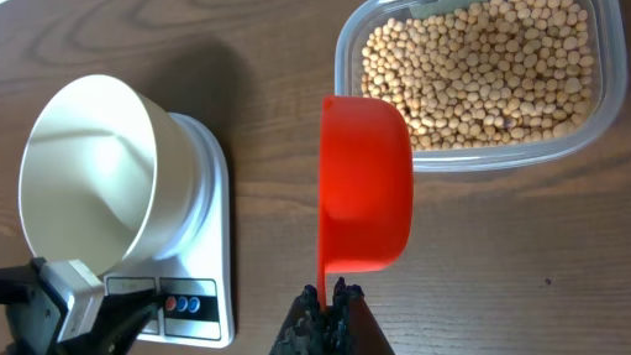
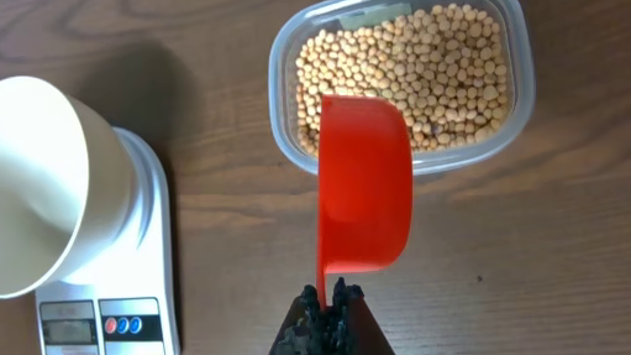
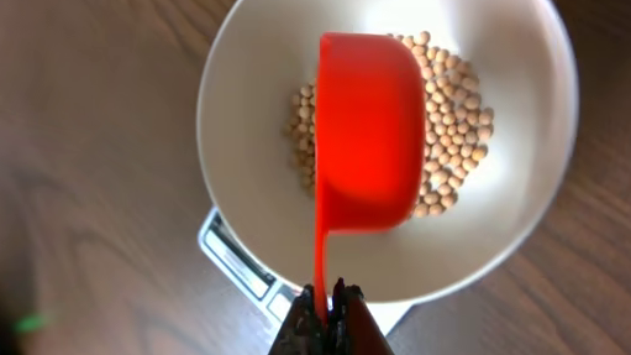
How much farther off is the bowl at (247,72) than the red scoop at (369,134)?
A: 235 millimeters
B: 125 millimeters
B

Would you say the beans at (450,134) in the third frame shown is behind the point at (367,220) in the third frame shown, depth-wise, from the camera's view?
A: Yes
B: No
A

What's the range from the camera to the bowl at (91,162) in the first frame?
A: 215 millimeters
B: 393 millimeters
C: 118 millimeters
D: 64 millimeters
B

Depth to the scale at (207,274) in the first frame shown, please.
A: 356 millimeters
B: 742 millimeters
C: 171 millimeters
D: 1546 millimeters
A

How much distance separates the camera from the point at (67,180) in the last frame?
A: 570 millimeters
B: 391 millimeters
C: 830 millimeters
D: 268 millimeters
B

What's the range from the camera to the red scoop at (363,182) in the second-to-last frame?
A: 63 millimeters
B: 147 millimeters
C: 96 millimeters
C

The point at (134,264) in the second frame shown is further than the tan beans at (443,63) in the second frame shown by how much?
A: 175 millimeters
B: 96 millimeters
B

